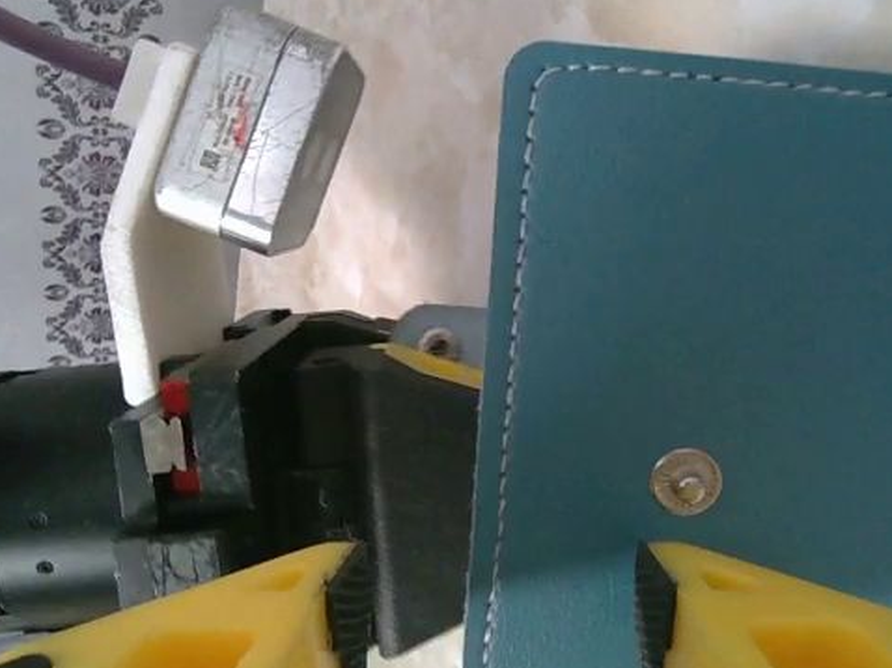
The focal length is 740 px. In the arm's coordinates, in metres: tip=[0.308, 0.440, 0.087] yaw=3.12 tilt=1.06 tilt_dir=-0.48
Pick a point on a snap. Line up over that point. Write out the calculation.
Snap: at (687, 482)
Where the gripper would land: (503, 578)
Gap right in the picture ≈ 0.018 m
Gap up in the picture ≈ 0.014 m
Picture right, in the arm's axes = (cos(yaw), sin(yaw)) = (cos(3.12), sin(3.12)) = (-1.000, 0.022)
Picture up, in the arm's axes = (-sin(yaw), cos(yaw)) = (-0.022, -1.000)
Move = gap right × picture right + gap up × picture up = 0.018 × (-1.000, 0.022) + 0.014 × (-0.022, -1.000) = (-0.018, -0.014) m
New position = tip + move = (0.308, 0.440) + (-0.018, -0.014) = (0.290, 0.426) m
Distance to move = √((-0.018)² + (-0.014)²) = 0.023 m
Lined up before the move (within 0.02 m)? 0.023 ≥ 0.02, so no
